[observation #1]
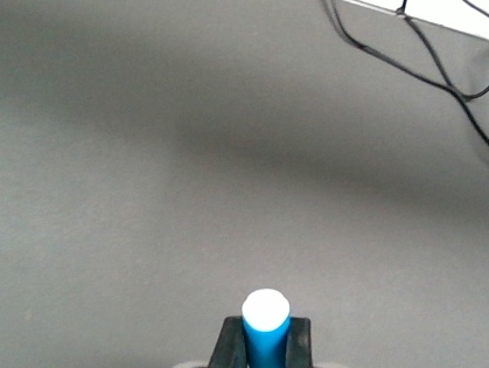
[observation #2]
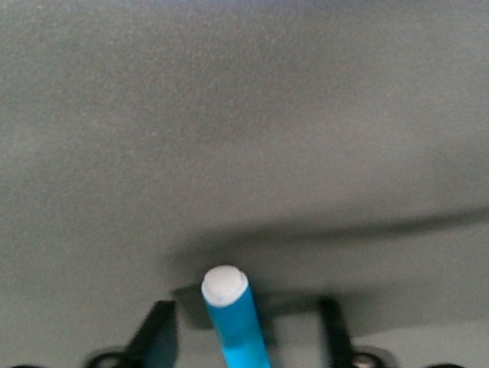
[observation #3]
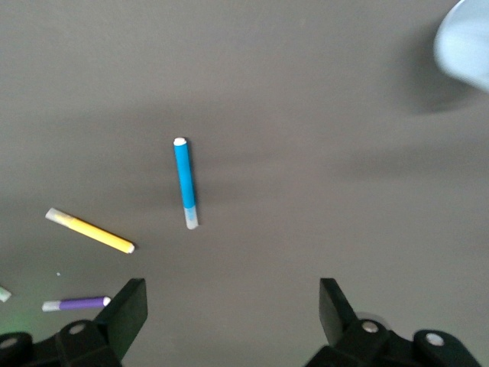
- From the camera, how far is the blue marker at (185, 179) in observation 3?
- 38 centimeters.
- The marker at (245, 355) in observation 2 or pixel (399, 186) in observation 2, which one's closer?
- Pixel (399, 186) in observation 2.
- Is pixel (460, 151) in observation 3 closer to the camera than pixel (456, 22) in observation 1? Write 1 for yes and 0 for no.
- 1
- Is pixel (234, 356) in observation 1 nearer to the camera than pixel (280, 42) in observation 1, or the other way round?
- Pixel (234, 356) in observation 1.
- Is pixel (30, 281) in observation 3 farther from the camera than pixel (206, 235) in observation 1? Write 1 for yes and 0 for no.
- 1
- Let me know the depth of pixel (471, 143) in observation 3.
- 34 centimeters.
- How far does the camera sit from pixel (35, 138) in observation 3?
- 38 centimeters.
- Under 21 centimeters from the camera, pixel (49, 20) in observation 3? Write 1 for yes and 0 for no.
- 0
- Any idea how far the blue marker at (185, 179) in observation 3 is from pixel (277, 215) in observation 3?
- 13 centimeters.
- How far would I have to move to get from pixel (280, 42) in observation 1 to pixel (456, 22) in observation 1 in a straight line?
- 20 centimeters.
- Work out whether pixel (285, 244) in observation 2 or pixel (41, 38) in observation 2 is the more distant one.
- Pixel (285, 244) in observation 2.
